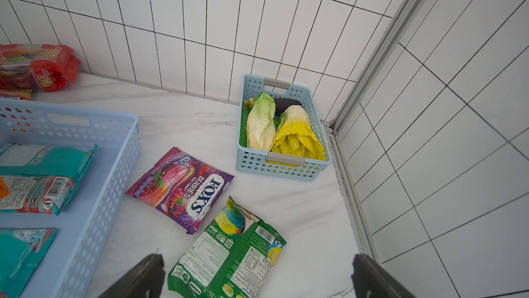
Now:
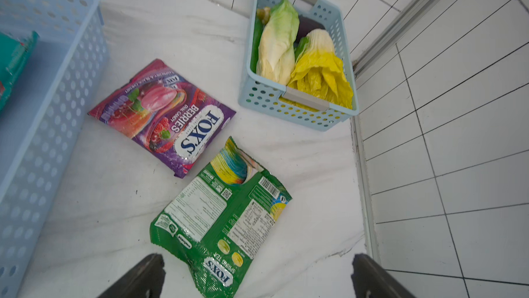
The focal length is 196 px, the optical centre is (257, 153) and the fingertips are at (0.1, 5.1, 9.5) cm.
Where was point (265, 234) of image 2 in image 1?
[264, 277]
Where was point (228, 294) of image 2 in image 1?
out of view
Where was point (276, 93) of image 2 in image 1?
[262, 157]
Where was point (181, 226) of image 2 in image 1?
[192, 274]
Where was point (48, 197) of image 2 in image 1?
[95, 258]
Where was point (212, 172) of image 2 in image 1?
[216, 227]
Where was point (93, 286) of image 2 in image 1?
out of view
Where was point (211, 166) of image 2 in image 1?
[215, 221]
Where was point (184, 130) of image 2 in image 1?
[194, 196]
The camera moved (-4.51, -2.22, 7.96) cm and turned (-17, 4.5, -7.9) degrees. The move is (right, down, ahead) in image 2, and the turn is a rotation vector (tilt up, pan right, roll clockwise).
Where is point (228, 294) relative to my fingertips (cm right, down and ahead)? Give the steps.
Same point in image 1: out of view, so can't triangulate
Depth ≈ 24.1 cm
Right of the camera ≈ -3.6 cm
Down from the camera ≈ 16.2 cm
From the fingertips = (right, down, depth) - fingertips = (-3.6, 16.2, 24.1) - (0.1, 5.1, 9.5) = (-3.7, 11.1, 14.6) cm
Between the fingers? no
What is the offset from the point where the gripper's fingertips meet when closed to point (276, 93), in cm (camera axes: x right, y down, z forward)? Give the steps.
Same point in image 1: (262, 157)
Lens distortion: small
Without the rotation = (262, 157) rotated by (17, -4.5, 7.9) degrees = (250, 97)
Parallax in x = 250 - 276 = -26 px
Pixels from centre = 250 - 257 = -7 px
Depth = (focal length × move right - pixels from centre × move ahead) / parallax = (196 × (-4.51) - (-7) × 7.96) / (-26) = (-883.96 - (-55.72)) / (-26) = -828.24 / (-26) = 31.9 cm
Right of the camera ≈ 3.0 cm
Down from the camera ≈ -9.0 cm
From the fingertips = (right, down, depth) - fingertips = (3.0, -9.0, 31.9) - (0.1, 5.1, 9.5) = (2.9, -14.1, 22.4) cm
Between the fingers? no
